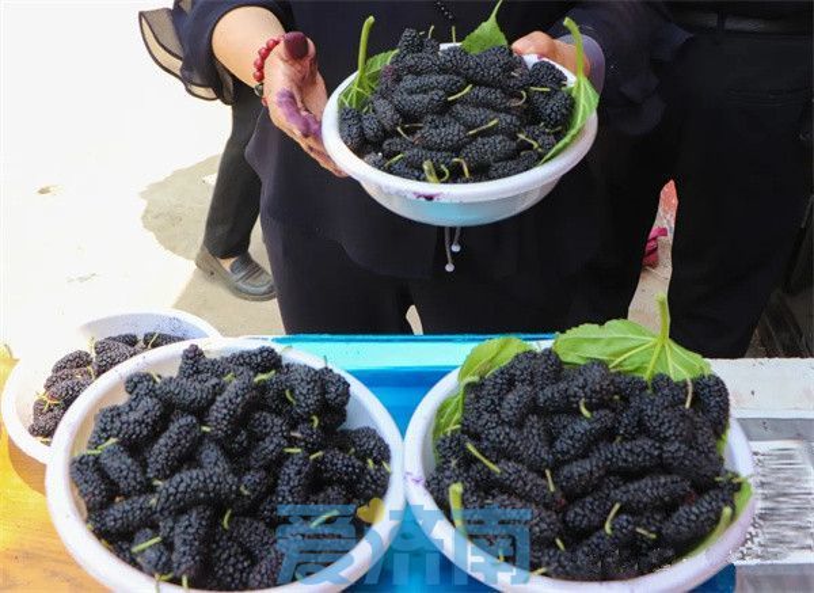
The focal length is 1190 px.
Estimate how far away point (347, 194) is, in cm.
119.1
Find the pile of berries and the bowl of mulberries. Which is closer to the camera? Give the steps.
Pile of berries: pixel (590, 464), depth: about 92.2 cm
Bowl of mulberries: pixel (459, 128), depth: about 106.9 cm
Comparison: 92.2 < 106.9
Answer: pile of berries
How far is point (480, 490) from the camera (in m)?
0.933
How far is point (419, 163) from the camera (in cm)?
106.0
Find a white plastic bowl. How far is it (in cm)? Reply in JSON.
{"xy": [455, 193], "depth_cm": 102.4}
